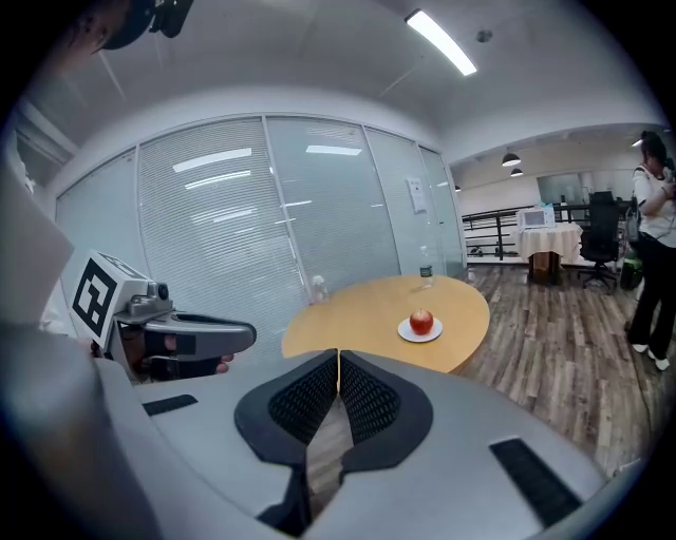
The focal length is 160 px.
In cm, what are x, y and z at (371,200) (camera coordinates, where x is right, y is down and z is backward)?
(31.3, -70.7, -151.3)

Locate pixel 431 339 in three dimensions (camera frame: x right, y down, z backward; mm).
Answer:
(276, 207, -422)

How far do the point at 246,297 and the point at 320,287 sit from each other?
53.3 cm

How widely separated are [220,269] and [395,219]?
67.65 inches

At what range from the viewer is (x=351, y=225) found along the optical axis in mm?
1407

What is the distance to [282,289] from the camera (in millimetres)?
1135

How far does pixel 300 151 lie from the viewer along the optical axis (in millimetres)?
1136

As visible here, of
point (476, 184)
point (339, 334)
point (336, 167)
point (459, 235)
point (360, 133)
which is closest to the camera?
point (339, 334)

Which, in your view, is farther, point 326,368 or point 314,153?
point 314,153

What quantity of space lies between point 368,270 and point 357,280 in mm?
152

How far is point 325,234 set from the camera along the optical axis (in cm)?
129.1

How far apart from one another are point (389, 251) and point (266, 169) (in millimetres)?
1377

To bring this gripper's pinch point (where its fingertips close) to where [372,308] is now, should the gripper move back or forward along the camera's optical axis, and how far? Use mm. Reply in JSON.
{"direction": "forward", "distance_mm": 669}

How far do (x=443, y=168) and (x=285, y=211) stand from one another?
3.033 metres

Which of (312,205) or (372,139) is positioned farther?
(372,139)

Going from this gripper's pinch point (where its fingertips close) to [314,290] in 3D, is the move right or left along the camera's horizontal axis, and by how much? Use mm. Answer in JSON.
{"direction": "left", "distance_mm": 162}

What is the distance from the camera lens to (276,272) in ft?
3.637

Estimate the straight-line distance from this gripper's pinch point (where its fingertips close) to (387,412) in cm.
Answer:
5.8

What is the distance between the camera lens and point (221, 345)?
0.119 metres

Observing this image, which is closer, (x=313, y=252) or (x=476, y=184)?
(x=313, y=252)

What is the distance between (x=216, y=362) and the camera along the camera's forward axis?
0.128 meters

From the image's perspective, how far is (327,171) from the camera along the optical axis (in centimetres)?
127.0

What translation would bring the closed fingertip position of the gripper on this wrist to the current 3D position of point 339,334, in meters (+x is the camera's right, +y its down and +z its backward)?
(0.005, 0.210, -0.520)

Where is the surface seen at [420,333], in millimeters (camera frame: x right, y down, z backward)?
(254, 199, -452)

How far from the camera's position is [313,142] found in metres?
1.185

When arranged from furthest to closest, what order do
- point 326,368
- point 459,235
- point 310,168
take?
point 459,235
point 310,168
point 326,368

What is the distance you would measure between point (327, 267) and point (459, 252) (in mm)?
2831
